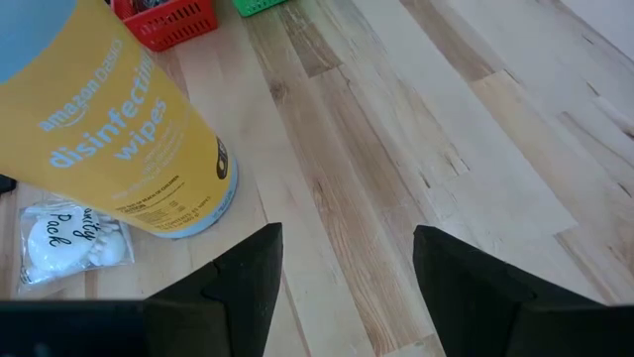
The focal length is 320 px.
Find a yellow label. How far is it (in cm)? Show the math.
Position in the image: (109, 142)
Edge pixels: (53, 191), (174, 85)
Span in pixels = √((174 − 53)² + (191 − 85)²) = 161 px
Real span ≈ 9.5 cm
Distance from the camera = focal length × real span ÷ span in pixels = 320 × 9.5 ÷ 161 = 18.9 cm
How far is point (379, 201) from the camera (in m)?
0.272
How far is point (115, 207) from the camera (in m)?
0.216
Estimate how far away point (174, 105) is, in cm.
21.0
